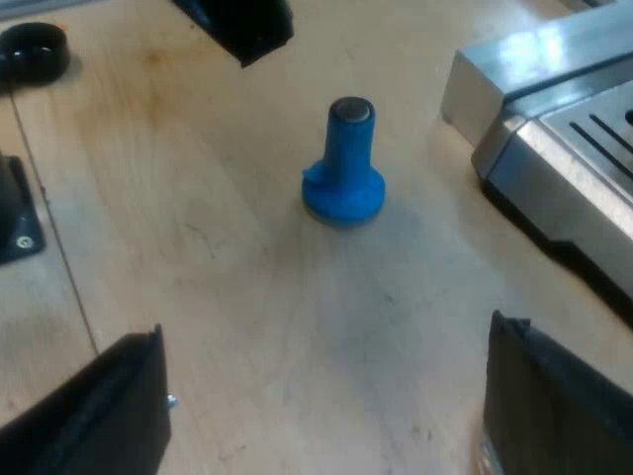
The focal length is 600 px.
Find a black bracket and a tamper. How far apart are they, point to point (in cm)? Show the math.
Black bracket: at (15, 213), depth ≈ 33.9 cm
Tamper: at (344, 163), depth ≈ 33.2 cm
Offset across the image ≈ 18.5 cm
Depth offset = 33.9 - 33.2 = 0.7 cm
Distance = √(offset across the image² + depth offset²) = √(18.5² + 0.7²) = 18.5 cm
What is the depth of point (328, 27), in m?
0.485
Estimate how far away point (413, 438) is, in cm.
28.0
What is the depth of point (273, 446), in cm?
27.4
